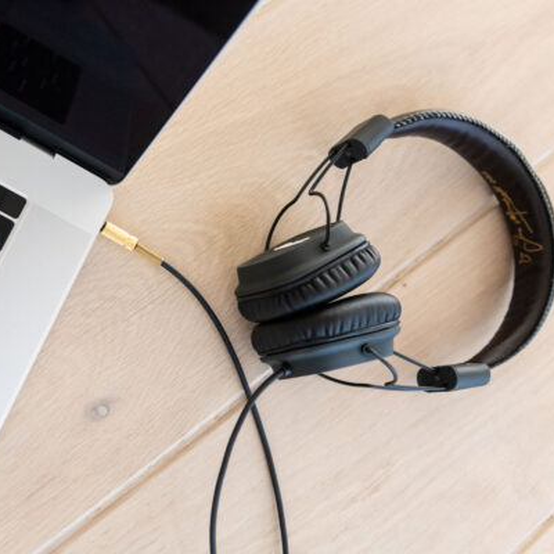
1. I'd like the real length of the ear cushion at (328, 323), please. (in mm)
67 mm
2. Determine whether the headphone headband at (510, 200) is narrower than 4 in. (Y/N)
N
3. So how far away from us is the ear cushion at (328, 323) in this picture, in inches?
17.1 in
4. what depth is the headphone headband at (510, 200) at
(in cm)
50.8 cm
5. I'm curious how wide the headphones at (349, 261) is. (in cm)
14.9 cm
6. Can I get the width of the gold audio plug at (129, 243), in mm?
7 mm
